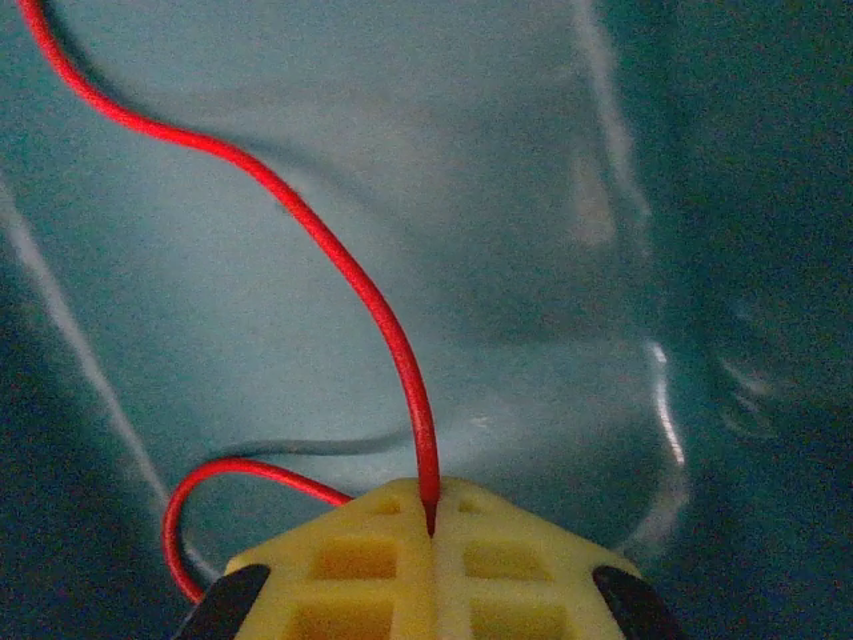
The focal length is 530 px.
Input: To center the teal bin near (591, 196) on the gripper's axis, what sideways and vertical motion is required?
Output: Right by 3.0 cm and up by 4.8 cm.
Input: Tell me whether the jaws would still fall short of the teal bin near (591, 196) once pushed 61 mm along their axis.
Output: No.
